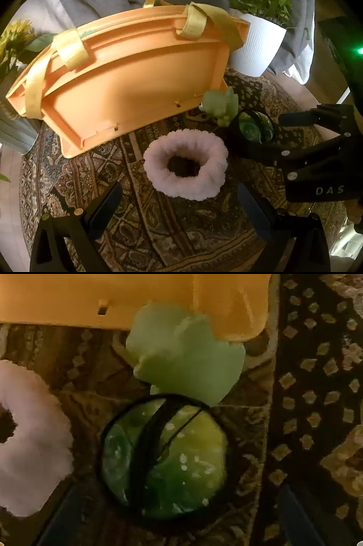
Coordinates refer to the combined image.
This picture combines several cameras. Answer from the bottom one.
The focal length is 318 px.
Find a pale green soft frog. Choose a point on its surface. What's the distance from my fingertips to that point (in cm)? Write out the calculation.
Where the fingertips would meet: pixel (183, 485), depth ~ 12.9 cm
Pale green soft frog: pixel (185, 353), depth ~ 14.6 cm
Forward = object depth - fingertip depth = 14.6 - 12.9 = 1.7 cm
Right of the fingertips ~ 0.1 cm
Down from the fingertips ~ -5.7 cm
Total distance = sqrt(forward**2 + right**2 + down**2) = sqrt(1.7**2 + 0.1**2 + (-5.7)**2) = 5.9 cm
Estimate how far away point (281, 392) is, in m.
0.181
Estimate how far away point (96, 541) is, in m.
0.152
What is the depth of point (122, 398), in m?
0.183
